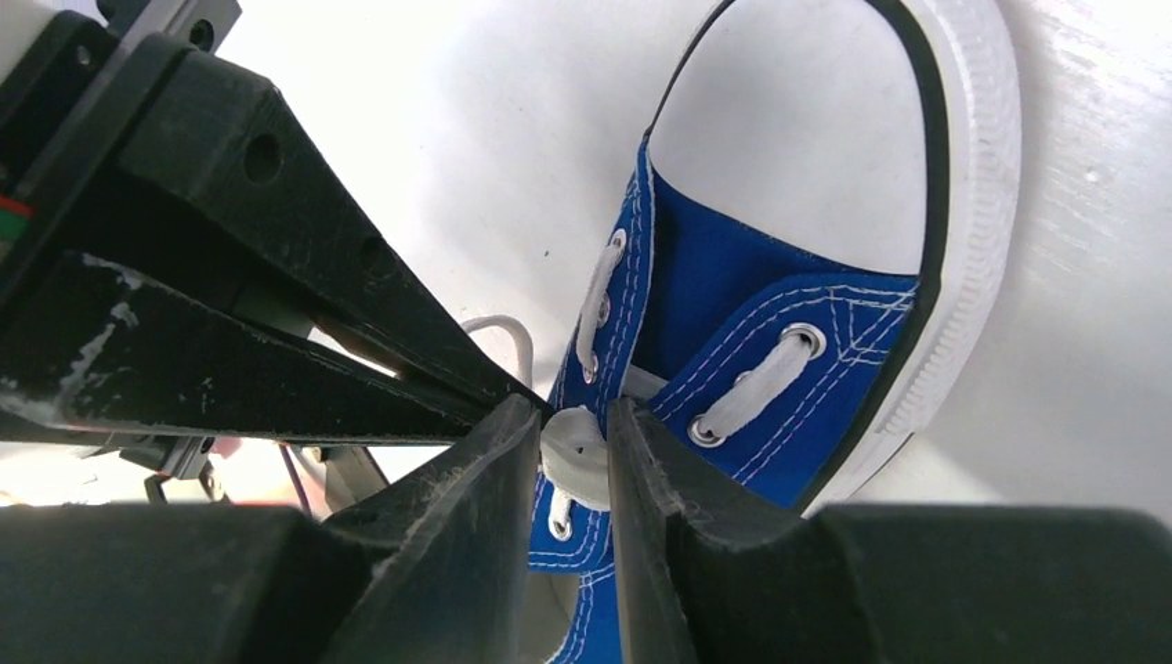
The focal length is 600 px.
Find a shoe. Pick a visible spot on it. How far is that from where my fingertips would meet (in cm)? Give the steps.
Where the fingertips would meet: pixel (571, 403), depth ≈ 14.9 cm
Shoe: pixel (795, 282), depth ≈ 12.6 cm
Ahead = object depth - fingertip depth = 12.6 - 14.9 = -2.3 cm
Right of the fingertips ≈ 4.8 cm
Down from the fingertips ≈ -2.8 cm
Straight-line distance = √(ahead² + right² + down²) = √((-2.3)² + 4.8² + (-2.8)²) = 6.0 cm
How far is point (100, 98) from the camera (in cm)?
8.2
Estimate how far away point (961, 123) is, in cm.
10.0
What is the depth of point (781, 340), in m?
0.131
